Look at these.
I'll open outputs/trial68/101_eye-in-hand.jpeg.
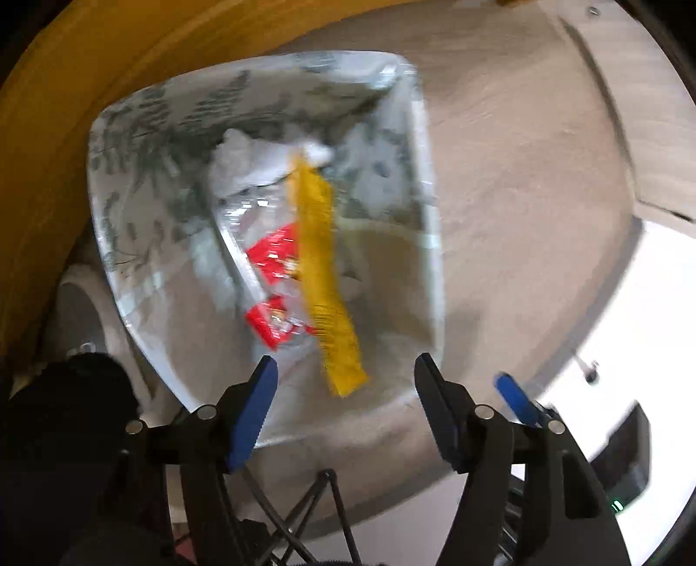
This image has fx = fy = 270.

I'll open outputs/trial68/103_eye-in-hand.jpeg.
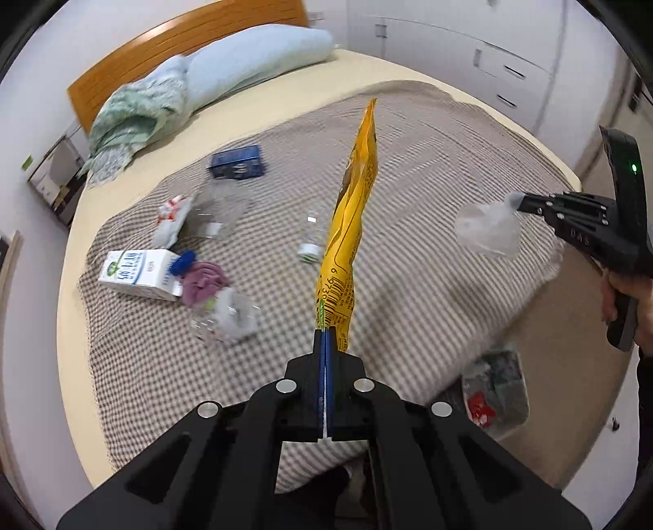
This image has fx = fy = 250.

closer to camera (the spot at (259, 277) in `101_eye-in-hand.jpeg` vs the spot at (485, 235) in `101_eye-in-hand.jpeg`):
spot at (259, 277) in `101_eye-in-hand.jpeg`
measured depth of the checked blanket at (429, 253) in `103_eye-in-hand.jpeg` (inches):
15.8
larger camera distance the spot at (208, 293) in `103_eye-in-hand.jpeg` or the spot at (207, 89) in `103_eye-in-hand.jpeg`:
spot at (207, 89) in `103_eye-in-hand.jpeg`
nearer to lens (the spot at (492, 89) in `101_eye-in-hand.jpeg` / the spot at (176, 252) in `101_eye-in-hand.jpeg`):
spot at (176, 252) in `101_eye-in-hand.jpeg`
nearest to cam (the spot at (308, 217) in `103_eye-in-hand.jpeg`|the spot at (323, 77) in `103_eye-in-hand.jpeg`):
spot at (308, 217) in `103_eye-in-hand.jpeg`
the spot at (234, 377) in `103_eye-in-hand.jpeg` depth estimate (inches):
12.9
